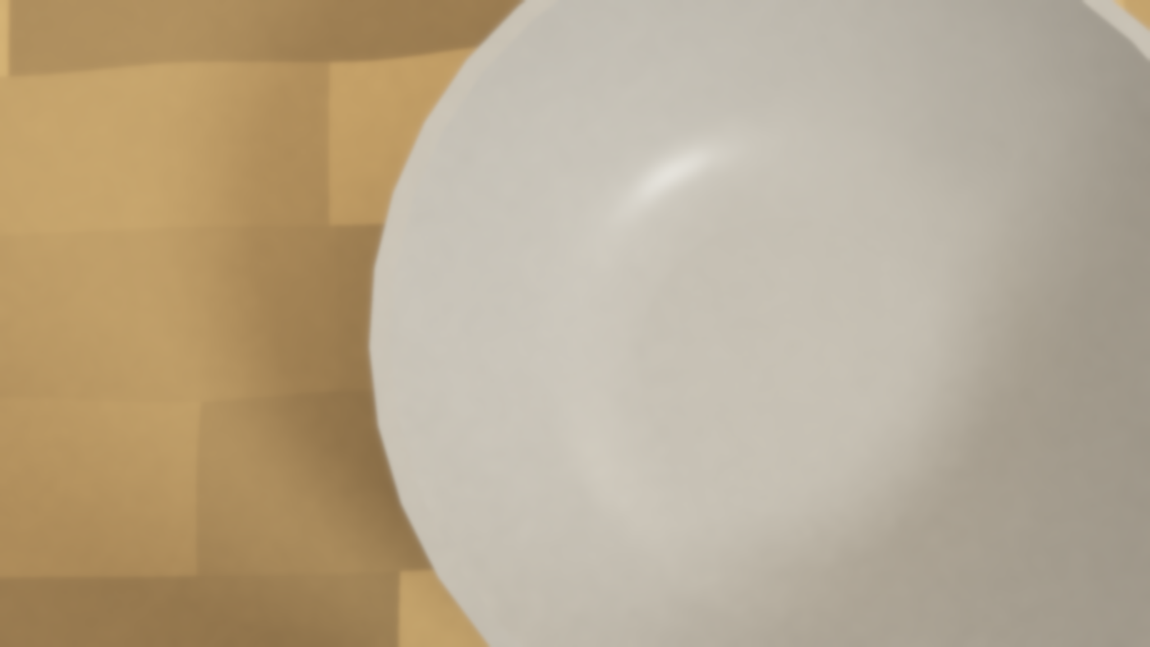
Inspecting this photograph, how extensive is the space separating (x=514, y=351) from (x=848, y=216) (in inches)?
2.47

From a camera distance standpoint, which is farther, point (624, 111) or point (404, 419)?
point (624, 111)

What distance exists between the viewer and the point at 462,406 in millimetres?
217

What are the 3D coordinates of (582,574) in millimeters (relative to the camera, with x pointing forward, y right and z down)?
(219, 1, 39)

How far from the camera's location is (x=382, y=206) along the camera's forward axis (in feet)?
0.811

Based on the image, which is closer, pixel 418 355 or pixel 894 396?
pixel 418 355

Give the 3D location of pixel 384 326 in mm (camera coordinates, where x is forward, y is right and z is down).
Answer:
(199, -27, 0)

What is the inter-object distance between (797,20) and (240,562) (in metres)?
0.129

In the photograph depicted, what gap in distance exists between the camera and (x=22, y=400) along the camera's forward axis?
242 mm

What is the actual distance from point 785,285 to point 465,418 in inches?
2.42

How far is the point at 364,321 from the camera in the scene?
244mm

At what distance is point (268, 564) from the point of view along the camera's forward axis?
237 mm

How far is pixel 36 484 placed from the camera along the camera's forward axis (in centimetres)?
23.9

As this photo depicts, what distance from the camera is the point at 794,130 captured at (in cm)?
24.0

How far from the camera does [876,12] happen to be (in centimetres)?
22.6

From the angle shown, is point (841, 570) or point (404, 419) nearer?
point (404, 419)

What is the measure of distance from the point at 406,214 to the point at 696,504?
7.1 cm
